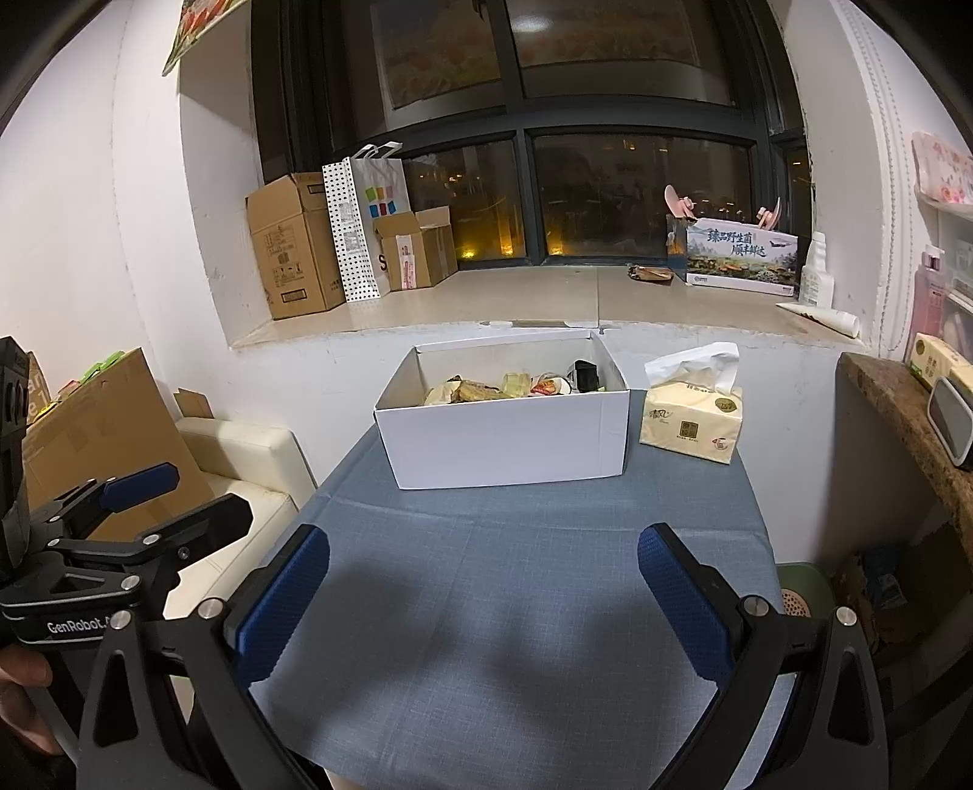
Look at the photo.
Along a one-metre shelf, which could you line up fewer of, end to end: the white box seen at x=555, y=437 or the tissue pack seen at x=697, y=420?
The white box.
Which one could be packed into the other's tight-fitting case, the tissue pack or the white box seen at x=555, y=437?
The tissue pack.
